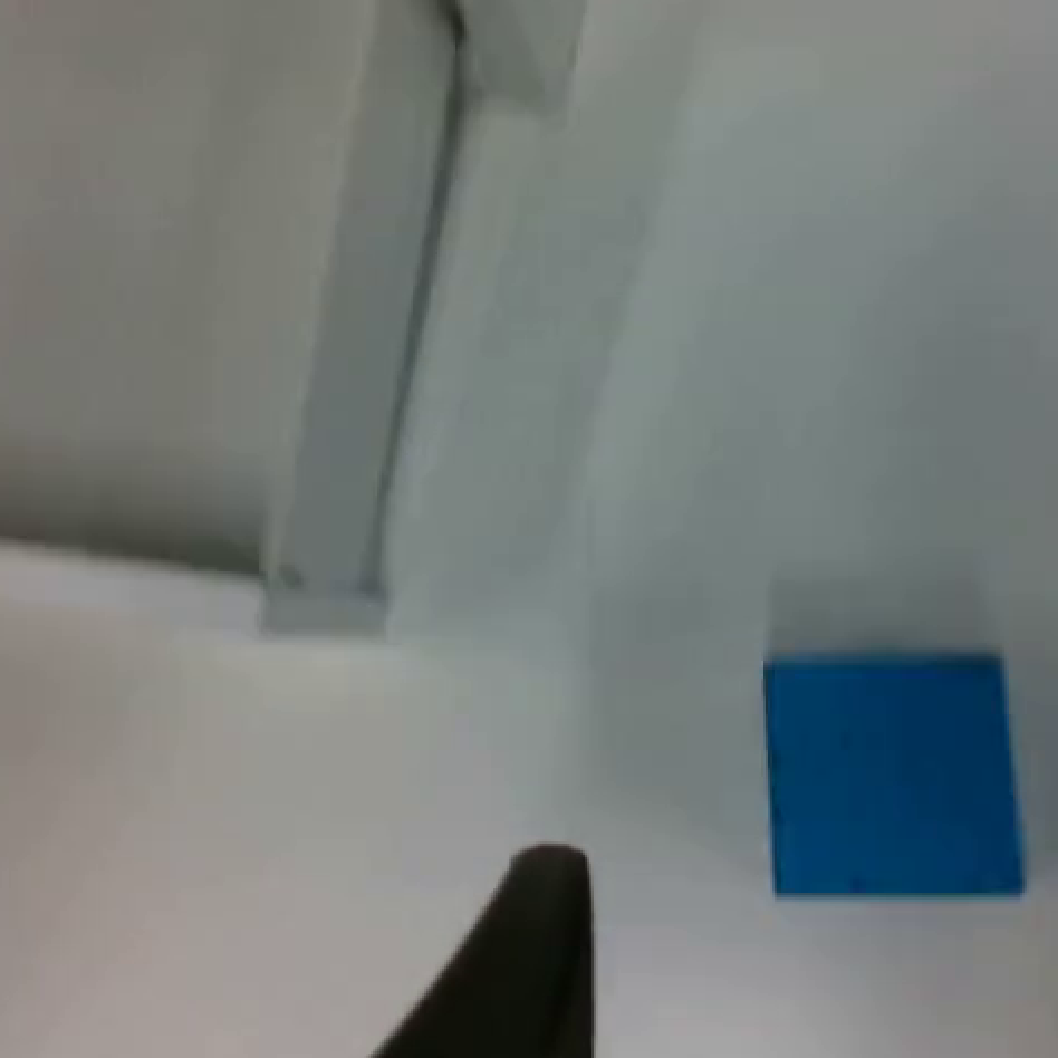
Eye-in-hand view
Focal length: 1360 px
* **the blue cube-shaped block seen at (891, 764)_width:** 0.046 metres
* **the blue cube-shaped block seen at (891, 764) camera range:** 0.267 metres
